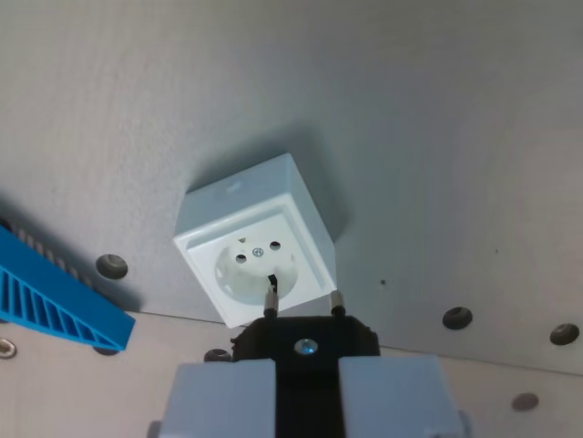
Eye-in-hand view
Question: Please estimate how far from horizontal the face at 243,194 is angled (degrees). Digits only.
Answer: 88

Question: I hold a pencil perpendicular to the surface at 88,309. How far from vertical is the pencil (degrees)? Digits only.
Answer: 87

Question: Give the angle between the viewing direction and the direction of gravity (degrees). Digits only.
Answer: 30

